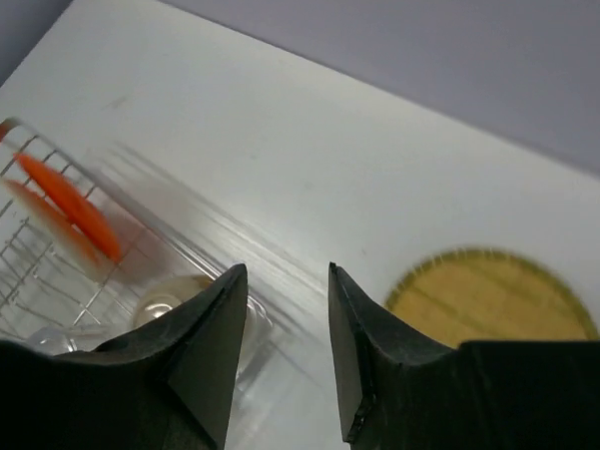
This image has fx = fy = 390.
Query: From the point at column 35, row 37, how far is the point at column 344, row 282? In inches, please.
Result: About 32.8 inches.
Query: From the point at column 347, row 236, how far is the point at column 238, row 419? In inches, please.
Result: About 8.4 inches.
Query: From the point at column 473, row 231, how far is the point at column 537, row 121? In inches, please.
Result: About 4.5 inches.
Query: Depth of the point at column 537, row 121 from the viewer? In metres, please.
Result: About 0.351 metres.
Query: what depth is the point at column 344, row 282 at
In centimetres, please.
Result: About 12.1 centimetres.
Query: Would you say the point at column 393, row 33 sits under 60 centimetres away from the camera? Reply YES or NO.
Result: YES.
